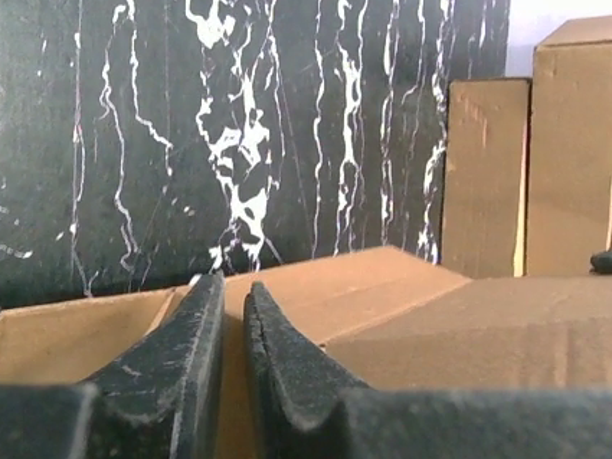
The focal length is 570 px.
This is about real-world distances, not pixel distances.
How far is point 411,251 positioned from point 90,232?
0.312 meters

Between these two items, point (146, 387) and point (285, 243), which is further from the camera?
point (285, 243)

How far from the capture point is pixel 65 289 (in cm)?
17.2

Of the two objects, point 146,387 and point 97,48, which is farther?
point 97,48

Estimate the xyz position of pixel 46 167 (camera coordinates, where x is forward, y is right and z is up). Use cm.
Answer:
(16.2, -7.8, 1.9)

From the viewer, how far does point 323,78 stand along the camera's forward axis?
304 millimetres

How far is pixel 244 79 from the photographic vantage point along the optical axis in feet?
0.799

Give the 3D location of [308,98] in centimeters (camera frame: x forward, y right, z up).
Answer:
(29.3, 0.1, 6.8)

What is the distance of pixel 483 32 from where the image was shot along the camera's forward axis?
57.3 centimetres

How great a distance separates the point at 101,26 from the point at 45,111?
0.117ft

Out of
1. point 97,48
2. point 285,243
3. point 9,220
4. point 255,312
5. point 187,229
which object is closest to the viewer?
point 255,312

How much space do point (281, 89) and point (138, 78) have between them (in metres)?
0.093

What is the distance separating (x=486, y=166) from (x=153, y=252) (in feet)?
1.177

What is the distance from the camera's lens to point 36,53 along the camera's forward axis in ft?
0.507

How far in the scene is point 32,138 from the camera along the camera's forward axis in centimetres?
15.6

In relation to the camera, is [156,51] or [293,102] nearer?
[156,51]

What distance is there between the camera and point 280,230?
0.281 metres

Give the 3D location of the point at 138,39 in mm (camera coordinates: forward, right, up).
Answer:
(189, -58, 66)

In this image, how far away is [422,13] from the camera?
0.424m

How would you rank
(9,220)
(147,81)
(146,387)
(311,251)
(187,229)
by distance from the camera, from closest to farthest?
1. (146,387)
2. (9,220)
3. (147,81)
4. (187,229)
5. (311,251)

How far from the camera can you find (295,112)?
28.3cm

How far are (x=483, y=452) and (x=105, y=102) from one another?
0.569 feet

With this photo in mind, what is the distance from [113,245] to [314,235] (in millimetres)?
143
